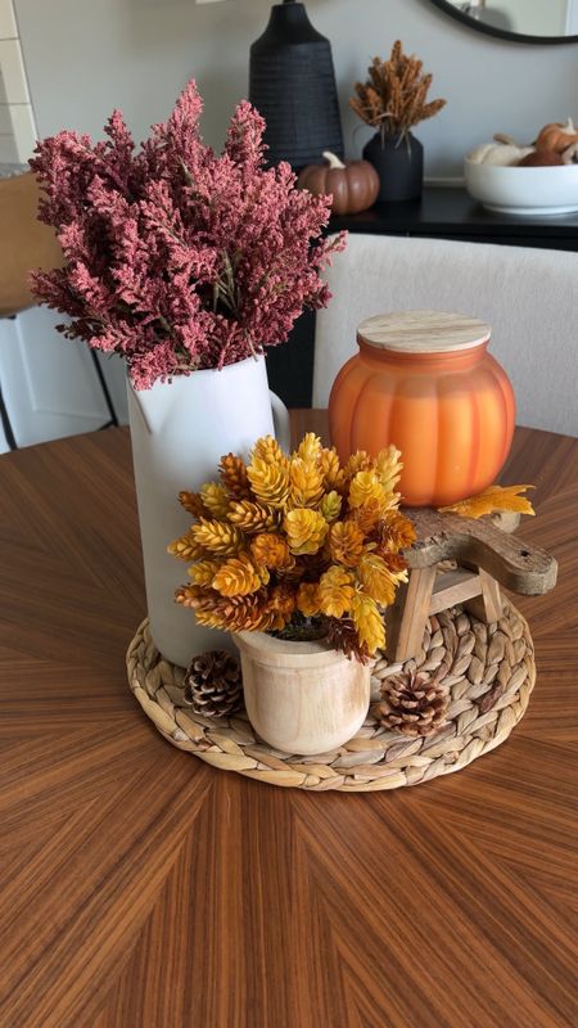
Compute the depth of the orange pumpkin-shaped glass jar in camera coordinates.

44.0 inches

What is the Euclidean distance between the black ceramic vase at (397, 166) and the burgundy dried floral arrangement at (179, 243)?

68.9 inches

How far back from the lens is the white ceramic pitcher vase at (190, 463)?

43.0 inches

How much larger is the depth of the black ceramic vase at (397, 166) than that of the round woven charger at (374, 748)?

61.3 inches

